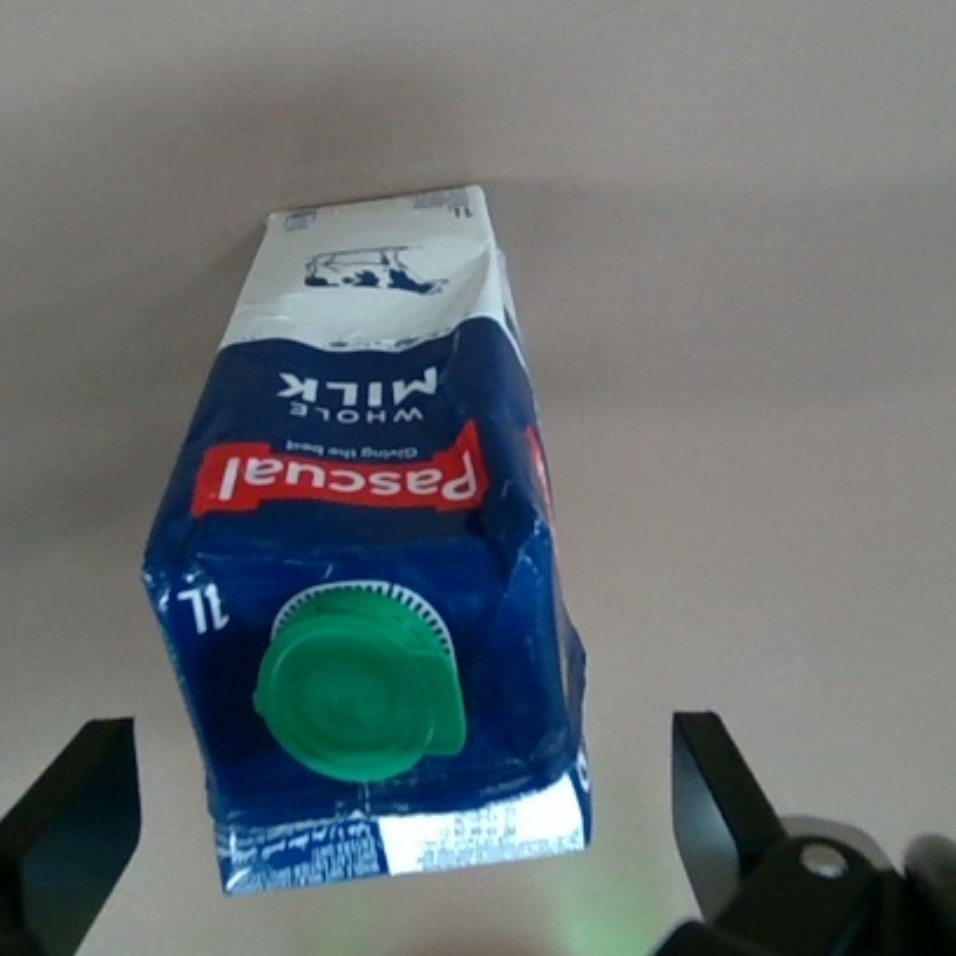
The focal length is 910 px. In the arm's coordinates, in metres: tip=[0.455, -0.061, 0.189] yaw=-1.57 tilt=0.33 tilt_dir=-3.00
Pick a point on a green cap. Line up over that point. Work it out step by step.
Green cap: at (362, 697)
Where the gripper would land: (404, 729)
Gap right in the picture: about -0.006 m
Gap up in the picture: about 0.018 m
Picture right, in the arm's axes = (cos(yaw), sin(yaw)) = (cos(-1.57), sin(-1.57)) = (0.001, -1.000)
Picture up, in the arm's axes = (-sin(yaw), cos(yaw)) = (1.000, 0.001)
Move = gap right * picture right + gap up * picture up = -0.006 * (0.001, -1.000) + 0.018 * (1.000, 0.001) = (0.018, 0.006) m
New position = tip + move = (0.455, -0.061) + (0.018, 0.006) = (0.473, -0.055) m
Length of the move = sqrt(0.018^2 + 0.006^2) = 0.019 m
Lined up to begin with (within 0.02 m)? 0.019 < 0.02, so yes
